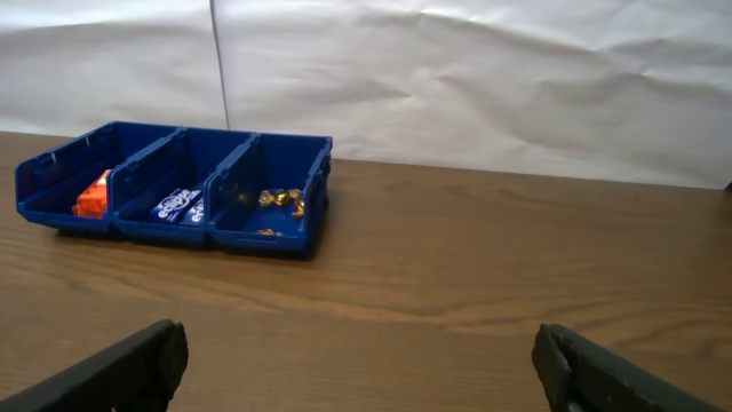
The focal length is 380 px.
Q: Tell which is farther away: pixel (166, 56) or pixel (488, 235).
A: pixel (166, 56)
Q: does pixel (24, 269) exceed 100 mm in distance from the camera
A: yes
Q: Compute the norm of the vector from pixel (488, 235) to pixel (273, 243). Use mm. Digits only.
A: 252
